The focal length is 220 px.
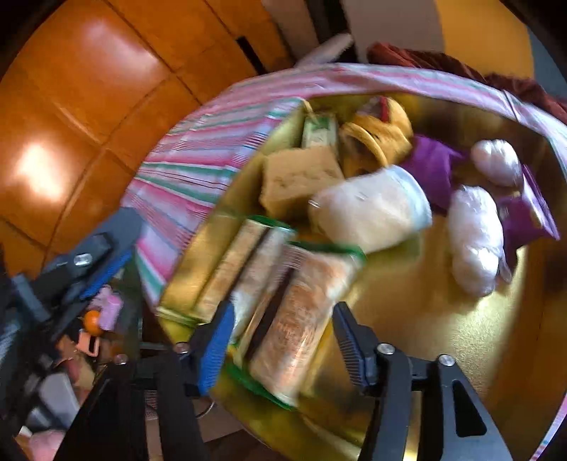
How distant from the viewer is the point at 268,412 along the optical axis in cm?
10.4

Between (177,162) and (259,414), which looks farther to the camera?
(177,162)

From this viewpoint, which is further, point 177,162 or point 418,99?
point 177,162

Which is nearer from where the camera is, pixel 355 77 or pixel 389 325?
pixel 389 325

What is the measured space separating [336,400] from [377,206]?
12.5cm

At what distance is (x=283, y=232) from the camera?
0.163 metres

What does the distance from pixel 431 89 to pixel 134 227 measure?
0.373m

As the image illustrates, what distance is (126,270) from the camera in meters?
0.329

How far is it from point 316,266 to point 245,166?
0.369 ft

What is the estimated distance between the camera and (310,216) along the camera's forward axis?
0.488 ft

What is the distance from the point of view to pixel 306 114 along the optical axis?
8.46 inches

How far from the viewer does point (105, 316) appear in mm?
272

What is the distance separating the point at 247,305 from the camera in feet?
0.489

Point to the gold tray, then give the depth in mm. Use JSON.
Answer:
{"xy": [442, 336], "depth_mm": 103}

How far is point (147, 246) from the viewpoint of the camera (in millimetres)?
298

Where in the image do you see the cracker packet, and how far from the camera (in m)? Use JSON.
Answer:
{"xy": [301, 315], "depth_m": 0.121}

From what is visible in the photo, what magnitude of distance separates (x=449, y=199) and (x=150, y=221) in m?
0.419

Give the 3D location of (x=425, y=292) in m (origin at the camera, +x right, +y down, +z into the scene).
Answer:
(0.096, 0.029, 0.122)

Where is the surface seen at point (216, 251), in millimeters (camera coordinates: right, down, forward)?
(-58, 3, 186)
